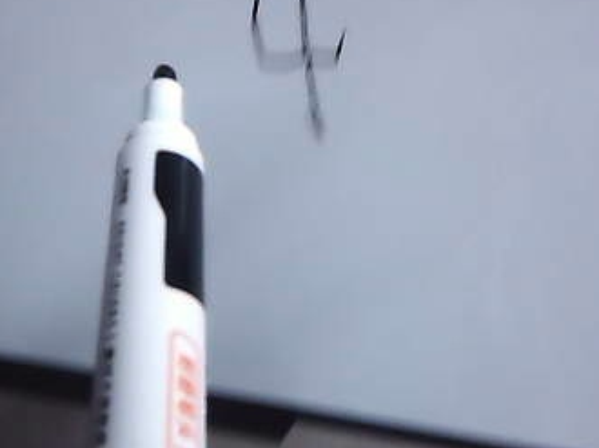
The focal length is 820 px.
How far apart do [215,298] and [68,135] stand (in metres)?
0.148

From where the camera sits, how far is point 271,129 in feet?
1.613

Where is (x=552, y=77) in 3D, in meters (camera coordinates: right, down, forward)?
(0.127, -0.074, 0.433)

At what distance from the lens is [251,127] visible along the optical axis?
0.495m

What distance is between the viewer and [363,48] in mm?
454

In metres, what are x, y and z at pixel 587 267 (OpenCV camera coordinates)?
(0.158, 0.024, 0.474)

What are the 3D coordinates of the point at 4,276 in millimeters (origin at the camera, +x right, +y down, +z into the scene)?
(-226, 40, 616)

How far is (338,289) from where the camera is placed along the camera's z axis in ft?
1.733

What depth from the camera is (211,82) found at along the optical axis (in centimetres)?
49.0

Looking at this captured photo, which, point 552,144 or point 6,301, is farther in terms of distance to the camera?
point 6,301

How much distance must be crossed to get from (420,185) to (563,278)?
0.095 m

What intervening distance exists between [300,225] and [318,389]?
12.7cm

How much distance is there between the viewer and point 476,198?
47.4cm

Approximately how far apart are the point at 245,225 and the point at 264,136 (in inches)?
2.51

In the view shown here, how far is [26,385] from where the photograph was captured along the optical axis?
63.5cm

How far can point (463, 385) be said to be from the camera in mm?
534

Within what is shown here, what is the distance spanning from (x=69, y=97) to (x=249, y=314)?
18.7 cm

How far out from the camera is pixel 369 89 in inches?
18.23

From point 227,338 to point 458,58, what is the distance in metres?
0.251

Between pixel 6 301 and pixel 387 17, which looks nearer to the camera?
pixel 387 17
